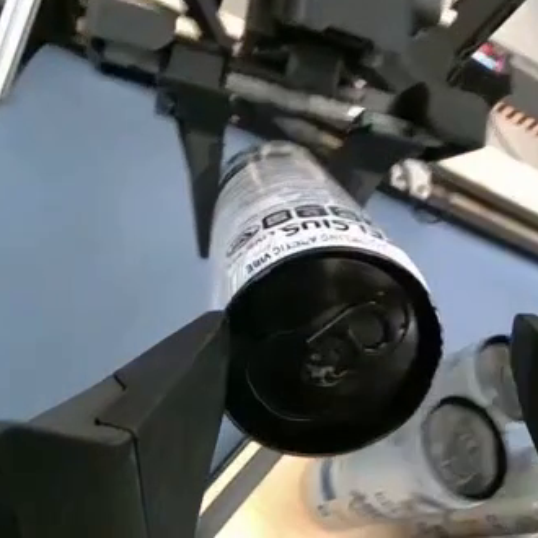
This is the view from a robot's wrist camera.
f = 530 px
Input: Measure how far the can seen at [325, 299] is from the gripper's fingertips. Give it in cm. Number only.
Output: 1.7
